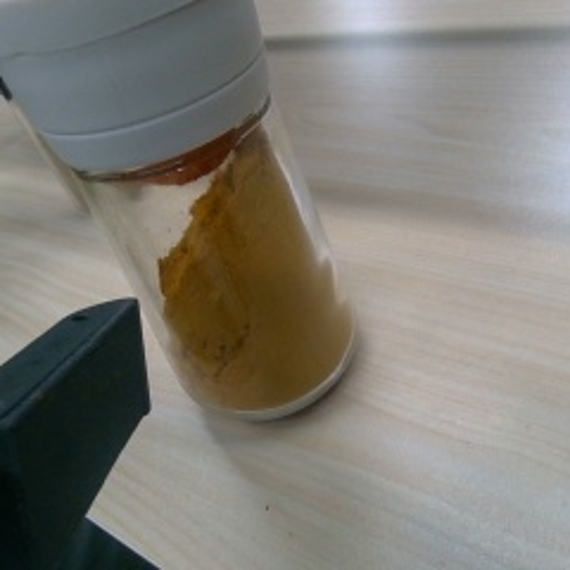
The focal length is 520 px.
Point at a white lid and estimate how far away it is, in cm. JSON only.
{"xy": [134, 74], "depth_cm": 8.7}
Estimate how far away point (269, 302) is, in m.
0.129
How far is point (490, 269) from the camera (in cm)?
18.9
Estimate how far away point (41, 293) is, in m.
0.246
